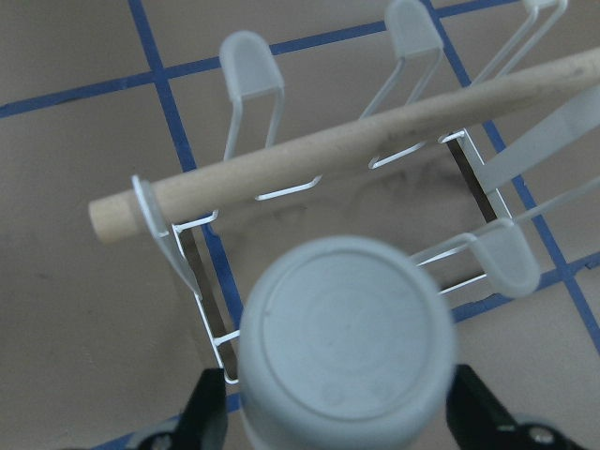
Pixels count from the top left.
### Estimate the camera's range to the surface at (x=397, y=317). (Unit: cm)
It's roughly 11.1 centimetres from the lens.

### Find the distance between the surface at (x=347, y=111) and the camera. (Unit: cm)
Roughly 33.7 centimetres from the viewpoint.

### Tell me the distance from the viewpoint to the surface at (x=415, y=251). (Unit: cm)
31.1 centimetres or so.

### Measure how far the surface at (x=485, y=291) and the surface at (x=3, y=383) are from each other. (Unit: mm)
~317 millimetres

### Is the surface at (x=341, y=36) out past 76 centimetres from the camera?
no

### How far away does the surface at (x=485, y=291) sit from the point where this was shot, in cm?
Its depth is about 31.1 centimetres.

